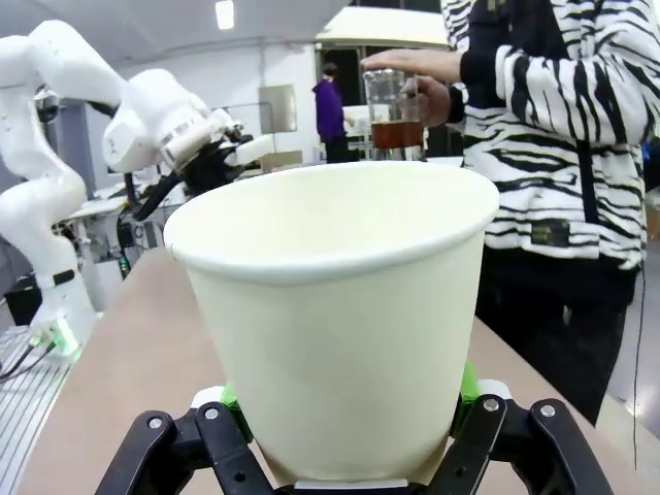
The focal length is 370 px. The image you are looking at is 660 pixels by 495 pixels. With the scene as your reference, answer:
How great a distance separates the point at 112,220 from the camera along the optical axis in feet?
7.320

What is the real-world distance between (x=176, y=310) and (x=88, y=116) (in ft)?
21.725

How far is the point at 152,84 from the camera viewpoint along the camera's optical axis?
50.1 cm

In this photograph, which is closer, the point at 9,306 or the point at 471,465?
the point at 471,465

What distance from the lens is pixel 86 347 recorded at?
50.0 cm

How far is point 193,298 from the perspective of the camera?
640mm

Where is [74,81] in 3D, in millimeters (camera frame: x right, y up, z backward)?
(-474, 321, -527)

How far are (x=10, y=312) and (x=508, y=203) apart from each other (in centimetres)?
258.8

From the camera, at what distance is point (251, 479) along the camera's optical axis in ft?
0.246

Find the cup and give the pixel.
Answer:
[340, 309]

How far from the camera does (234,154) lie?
0.517 metres

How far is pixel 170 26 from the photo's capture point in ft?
12.856

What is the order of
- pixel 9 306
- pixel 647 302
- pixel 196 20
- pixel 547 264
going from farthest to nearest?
pixel 196 20 → pixel 647 302 → pixel 9 306 → pixel 547 264

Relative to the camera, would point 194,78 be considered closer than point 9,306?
No

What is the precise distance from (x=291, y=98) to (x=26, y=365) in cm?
627.6

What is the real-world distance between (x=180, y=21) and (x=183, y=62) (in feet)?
6.392

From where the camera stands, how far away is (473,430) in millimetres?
85

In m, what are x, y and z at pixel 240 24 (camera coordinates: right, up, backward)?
(-1.262, 3.249, -4.491)
